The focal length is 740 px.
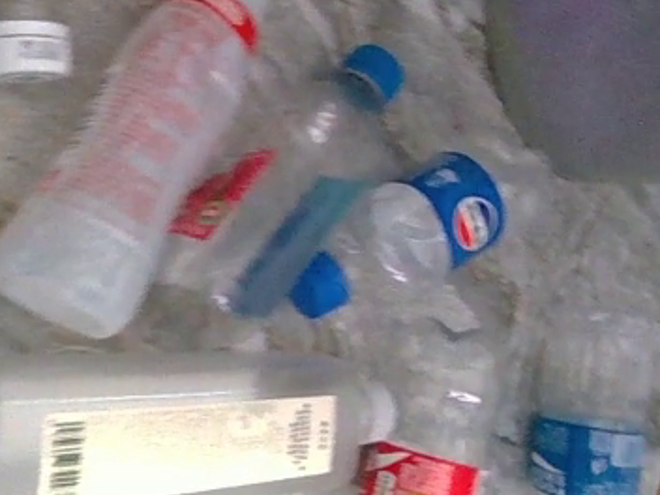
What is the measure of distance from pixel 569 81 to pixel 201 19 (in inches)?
9.31

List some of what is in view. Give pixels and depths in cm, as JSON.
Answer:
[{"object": "white-labelled bottle", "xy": [160, 450], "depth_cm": 26.3}]

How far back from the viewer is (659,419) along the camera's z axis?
2.007ft

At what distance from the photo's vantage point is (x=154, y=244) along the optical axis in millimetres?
259

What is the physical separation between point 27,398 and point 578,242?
0.408 meters

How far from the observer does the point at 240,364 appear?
0.311 m

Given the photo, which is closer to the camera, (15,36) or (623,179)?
(15,36)

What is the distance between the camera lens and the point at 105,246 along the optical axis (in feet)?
0.796

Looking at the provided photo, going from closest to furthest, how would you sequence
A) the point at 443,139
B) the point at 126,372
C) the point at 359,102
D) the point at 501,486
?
the point at 126,372 < the point at 359,102 < the point at 443,139 < the point at 501,486

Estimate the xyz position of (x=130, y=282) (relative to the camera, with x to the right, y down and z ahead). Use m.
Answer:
(-0.069, 0.012, 0.250)

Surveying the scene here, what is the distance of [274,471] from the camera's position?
29.7 centimetres

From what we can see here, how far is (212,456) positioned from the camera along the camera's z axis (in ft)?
0.911

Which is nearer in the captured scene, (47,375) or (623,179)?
(47,375)

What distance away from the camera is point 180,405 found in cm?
27.0

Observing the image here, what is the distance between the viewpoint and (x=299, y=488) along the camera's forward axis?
31.0 centimetres

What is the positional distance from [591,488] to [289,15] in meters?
0.327

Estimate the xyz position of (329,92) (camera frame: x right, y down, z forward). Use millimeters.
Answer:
(-1, -68, 323)

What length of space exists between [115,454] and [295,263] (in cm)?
10.7
